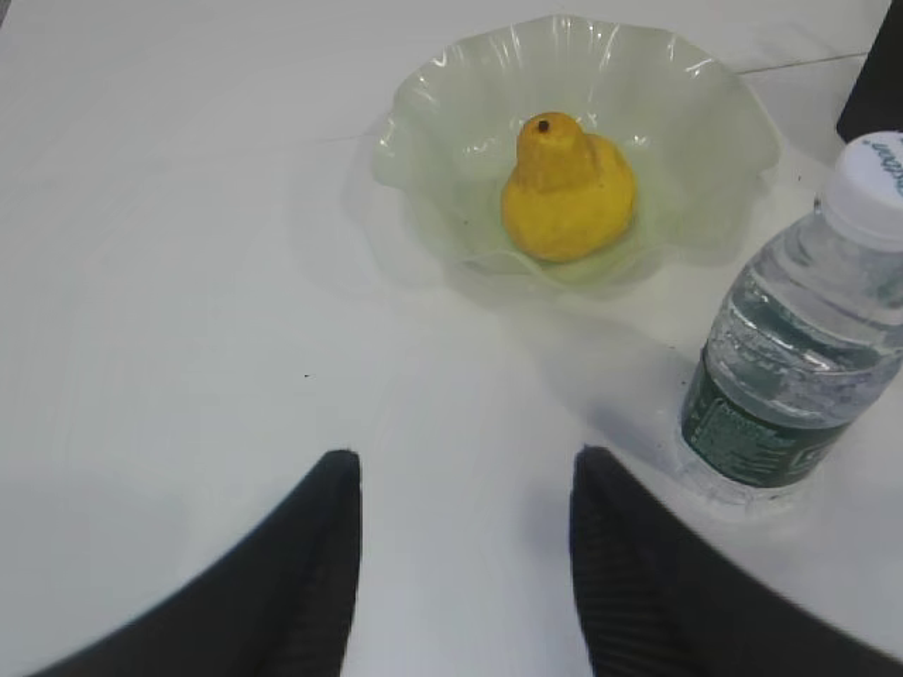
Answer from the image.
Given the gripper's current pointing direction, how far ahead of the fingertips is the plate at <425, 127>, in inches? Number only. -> 13.5
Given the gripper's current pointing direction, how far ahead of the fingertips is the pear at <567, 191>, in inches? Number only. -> 10.2
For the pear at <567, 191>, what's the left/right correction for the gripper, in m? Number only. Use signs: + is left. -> -0.056
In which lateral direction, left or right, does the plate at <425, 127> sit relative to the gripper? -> left
